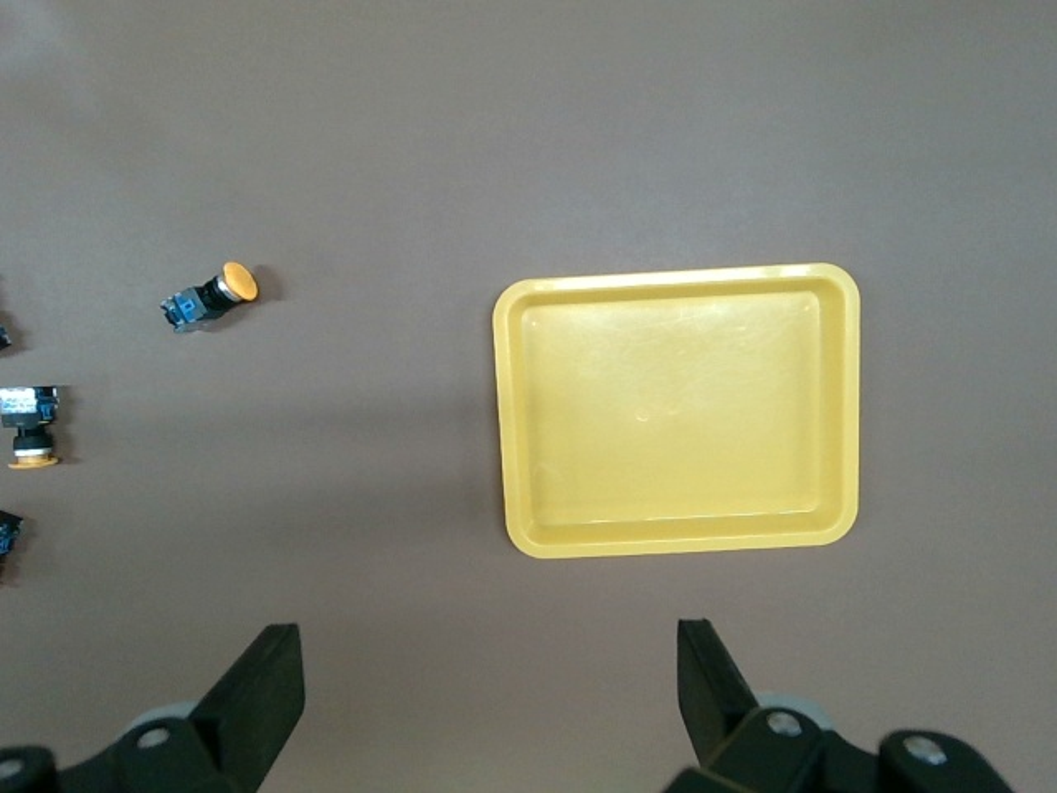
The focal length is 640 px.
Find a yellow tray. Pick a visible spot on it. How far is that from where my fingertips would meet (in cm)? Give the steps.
Where the fingertips would meet: pixel (490, 631), depth ≈ 16.4 cm
Yellow tray: pixel (681, 405), depth ≈ 61.8 cm
Ahead = object depth − fingertip depth = 61.8 − 16.4 = 45.4 cm
Right of the fingertips ≈ 15.5 cm
Down from the fingertips ≈ -5.4 cm
Total distance = √(ahead² + right² + down²) = √(45.4² + 15.5² + (-5.4)²) = 48.3 cm
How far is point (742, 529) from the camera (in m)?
0.617
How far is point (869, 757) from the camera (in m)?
0.103
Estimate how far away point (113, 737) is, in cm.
67.8
